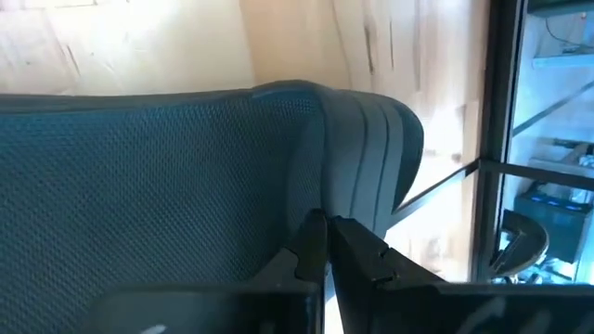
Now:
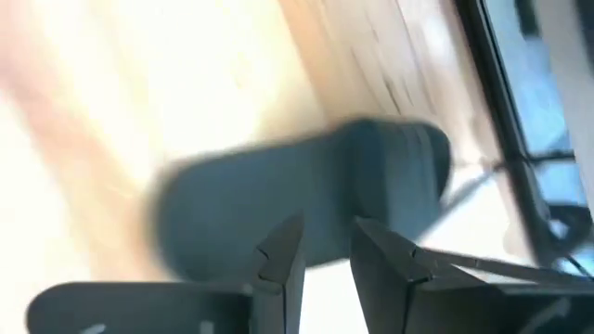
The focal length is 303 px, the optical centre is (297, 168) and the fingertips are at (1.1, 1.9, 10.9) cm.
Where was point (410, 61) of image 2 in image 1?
[410, 5]
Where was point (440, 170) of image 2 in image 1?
[406, 167]
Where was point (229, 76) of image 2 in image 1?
out of view
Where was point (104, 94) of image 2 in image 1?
out of view
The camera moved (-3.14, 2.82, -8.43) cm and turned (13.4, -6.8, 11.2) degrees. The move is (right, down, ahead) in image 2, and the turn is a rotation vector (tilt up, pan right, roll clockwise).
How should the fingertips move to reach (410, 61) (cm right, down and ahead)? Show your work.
In image 1: (410, 5)
Lens distortion: small
Without the rotation = (410, 5) rotated by (-13.4, 6.8, -11.2) degrees = (413, 62)
Shift in x = 413 − 410 = 3 px, too small to triangulate
Depth by eye ≈ 29.6 cm
Right of the camera ≈ 11.1 cm
Down from the camera ≈ -10.6 cm
From the fingertips = (right, down, depth) − fingertips = (11.1, -10.6, 29.6) − (1.1, 1.9, 10.9) = (10.0, -12.5, 18.7) cm
Between the fingers? no
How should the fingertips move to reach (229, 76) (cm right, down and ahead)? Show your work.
In image 1: out of view, so can't triangulate
Depth by eye ≈ 20.5 cm
Right of the camera = (x − centre x) × depth / focal length = (229 − 297) × 20.5 / 303 = -4.6 cm
Down from the camera = (y − centre y) × depth / focal length = (76 − 168) × 20.5 / 303 = -6.2 cm
From the fingertips = (right, down, depth) − fingertips = (-4.6, -6.2, 20.5) − (1.1, 1.9, 10.9) = (-5.7, -8.1, 9.6) cm
Between the fingers? no
